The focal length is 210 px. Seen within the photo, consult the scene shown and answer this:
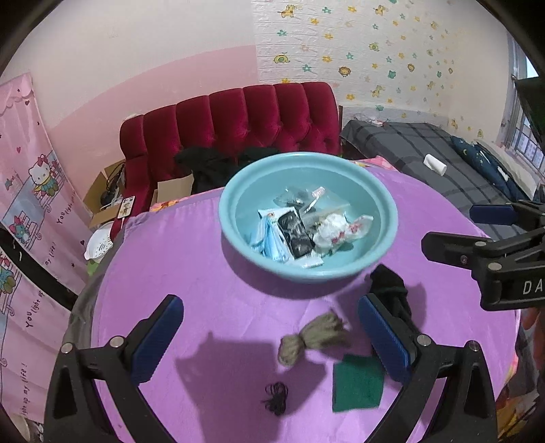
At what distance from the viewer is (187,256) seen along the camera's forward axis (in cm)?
35.2

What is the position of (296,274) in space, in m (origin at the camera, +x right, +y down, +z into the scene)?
(0.029, 0.040, 0.216)

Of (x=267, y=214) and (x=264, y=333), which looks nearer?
(x=264, y=333)

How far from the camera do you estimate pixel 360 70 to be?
976 millimetres

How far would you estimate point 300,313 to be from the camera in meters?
0.278

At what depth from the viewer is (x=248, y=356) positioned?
24.2cm

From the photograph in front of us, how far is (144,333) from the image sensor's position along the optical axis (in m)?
0.070

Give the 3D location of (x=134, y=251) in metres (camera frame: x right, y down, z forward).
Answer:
(-0.268, 0.032, 0.357)

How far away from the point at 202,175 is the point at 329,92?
860 millimetres

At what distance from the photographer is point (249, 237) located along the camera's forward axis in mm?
327

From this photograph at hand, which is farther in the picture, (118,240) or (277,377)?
(118,240)

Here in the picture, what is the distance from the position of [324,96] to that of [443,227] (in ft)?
3.290

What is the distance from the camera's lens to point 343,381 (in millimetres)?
199

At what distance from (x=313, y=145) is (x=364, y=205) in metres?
0.910

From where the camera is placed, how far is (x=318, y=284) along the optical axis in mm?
305

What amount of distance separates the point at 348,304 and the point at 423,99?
2.037 meters

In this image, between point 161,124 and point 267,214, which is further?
point 161,124

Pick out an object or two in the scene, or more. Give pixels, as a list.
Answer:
- small black hair tie [276,401]
